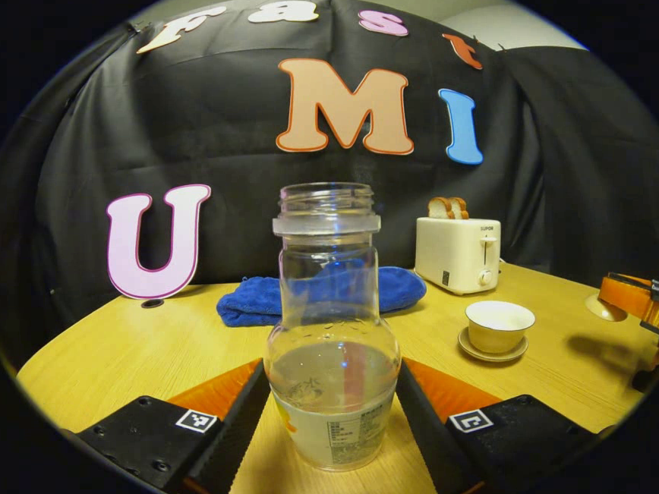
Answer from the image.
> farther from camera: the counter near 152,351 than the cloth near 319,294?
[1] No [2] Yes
[2] Yes
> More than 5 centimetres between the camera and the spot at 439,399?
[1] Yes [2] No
[1] Yes
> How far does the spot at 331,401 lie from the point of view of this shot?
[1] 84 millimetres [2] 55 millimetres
[1] 84 millimetres
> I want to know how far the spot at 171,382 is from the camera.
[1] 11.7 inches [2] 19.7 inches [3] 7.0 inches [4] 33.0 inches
[3] 7.0 inches
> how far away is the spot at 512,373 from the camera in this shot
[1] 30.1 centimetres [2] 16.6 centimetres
[2] 16.6 centimetres
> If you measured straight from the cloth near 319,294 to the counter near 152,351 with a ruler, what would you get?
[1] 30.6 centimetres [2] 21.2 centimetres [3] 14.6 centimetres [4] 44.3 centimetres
[1] 30.6 centimetres
